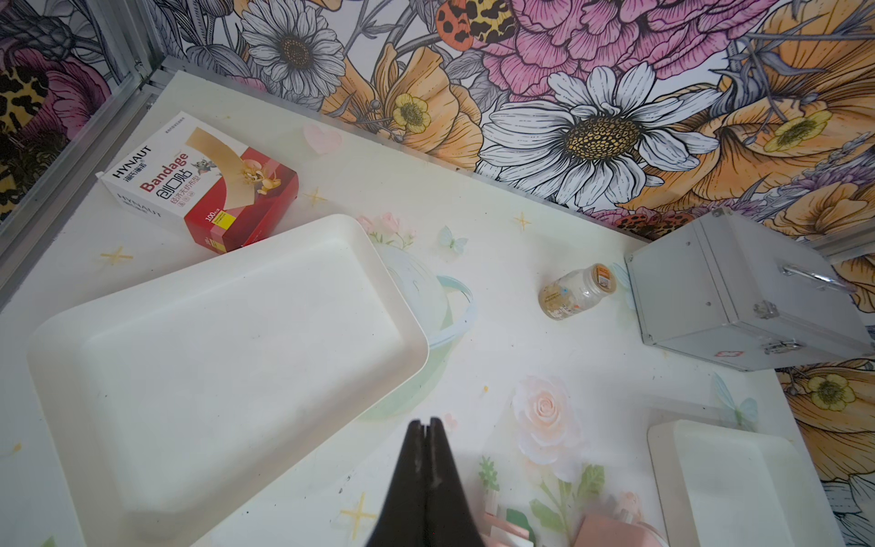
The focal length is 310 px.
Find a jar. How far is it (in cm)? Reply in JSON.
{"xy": [581, 287], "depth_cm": 39.8}
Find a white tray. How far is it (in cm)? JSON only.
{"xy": [202, 374], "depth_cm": 27.7}
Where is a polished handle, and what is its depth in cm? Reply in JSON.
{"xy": [791, 270], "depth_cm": 42.9}
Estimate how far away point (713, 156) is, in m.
0.474
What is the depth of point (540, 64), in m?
0.392
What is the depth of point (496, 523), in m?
0.273
